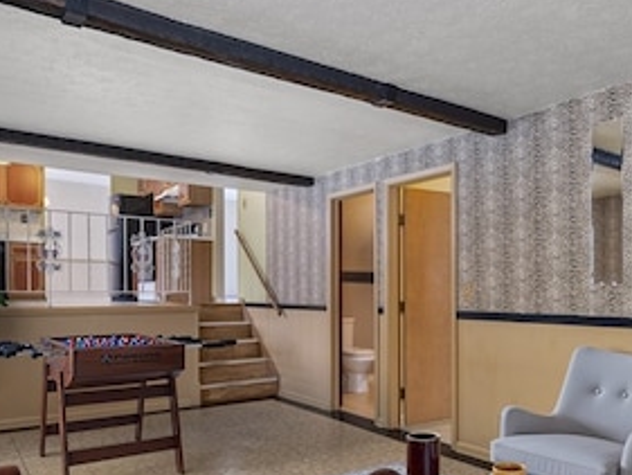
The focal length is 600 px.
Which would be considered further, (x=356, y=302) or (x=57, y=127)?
(x=356, y=302)

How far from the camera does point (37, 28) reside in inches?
122

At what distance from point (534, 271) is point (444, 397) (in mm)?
2037

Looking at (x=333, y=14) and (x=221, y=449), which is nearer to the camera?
(x=333, y=14)

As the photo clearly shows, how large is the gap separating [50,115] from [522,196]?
3.20 meters

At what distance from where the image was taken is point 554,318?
3551mm

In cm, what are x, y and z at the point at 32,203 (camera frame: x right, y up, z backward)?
(-332, 34, -812)

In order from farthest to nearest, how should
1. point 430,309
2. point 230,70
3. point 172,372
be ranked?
1. point 430,309
2. point 172,372
3. point 230,70

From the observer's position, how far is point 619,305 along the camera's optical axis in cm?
316

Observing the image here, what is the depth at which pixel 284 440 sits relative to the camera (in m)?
4.78

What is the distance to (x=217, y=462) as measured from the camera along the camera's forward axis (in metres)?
4.20

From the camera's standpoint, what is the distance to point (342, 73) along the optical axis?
11.3 ft

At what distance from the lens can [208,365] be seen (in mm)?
6617

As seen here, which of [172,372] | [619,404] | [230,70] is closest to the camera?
[619,404]

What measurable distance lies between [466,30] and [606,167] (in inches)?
49.5

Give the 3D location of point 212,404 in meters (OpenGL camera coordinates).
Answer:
(-1.01, -1.75, -6.33)

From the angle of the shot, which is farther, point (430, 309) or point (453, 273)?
point (430, 309)

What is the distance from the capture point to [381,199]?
530cm

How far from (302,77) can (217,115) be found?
121 centimetres

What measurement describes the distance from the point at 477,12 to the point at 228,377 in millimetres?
5007

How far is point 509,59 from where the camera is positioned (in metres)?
3.06

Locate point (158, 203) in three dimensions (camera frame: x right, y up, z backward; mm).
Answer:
(-2254, 444, -9742)

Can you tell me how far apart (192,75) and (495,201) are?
2079mm
